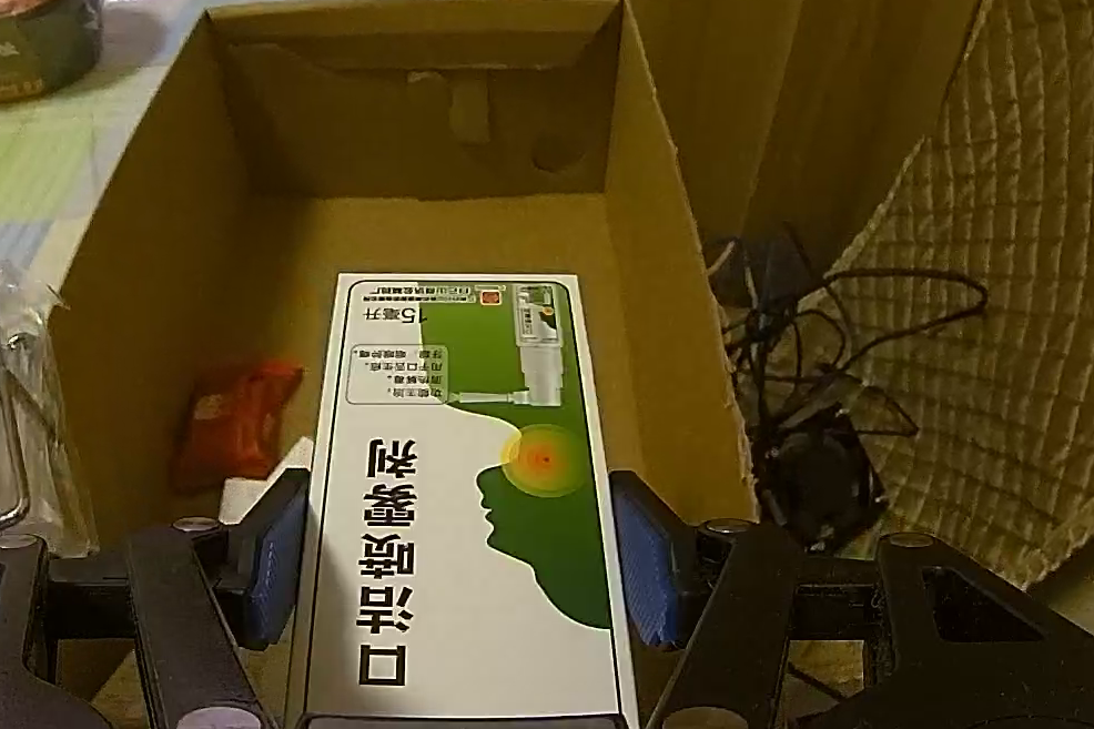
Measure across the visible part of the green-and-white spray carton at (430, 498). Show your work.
Actual size ≈ 4.9 cm
Edge pixels: (310, 497), (609, 501)
Size in pixels = √((609 - 310)² + (501 - 497)²) = 299 px
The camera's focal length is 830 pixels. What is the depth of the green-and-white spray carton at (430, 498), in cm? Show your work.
Depth = focal length · actual size / size in pixels = 830 · 4.9 / 299 = 13.6 cm
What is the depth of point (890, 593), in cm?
7.3
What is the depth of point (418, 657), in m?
0.112
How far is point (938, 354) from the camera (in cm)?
64.8
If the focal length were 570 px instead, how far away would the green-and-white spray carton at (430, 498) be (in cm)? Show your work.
Depth = focal length · actual size / size in pixels = 570 · 4.9 / 299 = 9.3 cm
